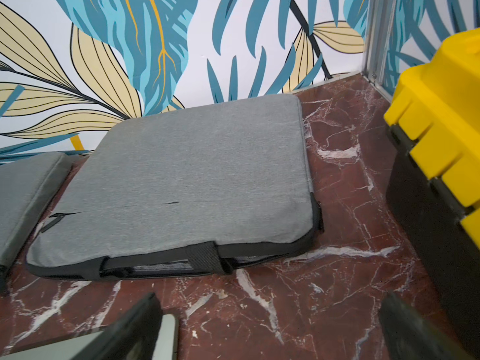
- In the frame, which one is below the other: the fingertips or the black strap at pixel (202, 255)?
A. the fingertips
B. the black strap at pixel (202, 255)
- A.
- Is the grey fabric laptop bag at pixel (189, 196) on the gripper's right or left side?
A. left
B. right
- A.
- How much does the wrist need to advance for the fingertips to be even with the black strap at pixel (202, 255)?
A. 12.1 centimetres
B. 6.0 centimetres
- A.
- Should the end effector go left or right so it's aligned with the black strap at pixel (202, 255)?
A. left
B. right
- A.
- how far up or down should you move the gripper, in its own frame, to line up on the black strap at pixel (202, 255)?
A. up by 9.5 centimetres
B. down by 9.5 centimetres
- B.
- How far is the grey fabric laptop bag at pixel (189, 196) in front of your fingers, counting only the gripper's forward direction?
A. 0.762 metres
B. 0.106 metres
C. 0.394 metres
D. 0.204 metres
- D.
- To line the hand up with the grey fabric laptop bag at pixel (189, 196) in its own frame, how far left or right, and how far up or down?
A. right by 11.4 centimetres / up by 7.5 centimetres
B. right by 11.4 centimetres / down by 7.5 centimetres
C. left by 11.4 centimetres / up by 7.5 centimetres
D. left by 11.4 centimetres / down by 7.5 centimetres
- D.
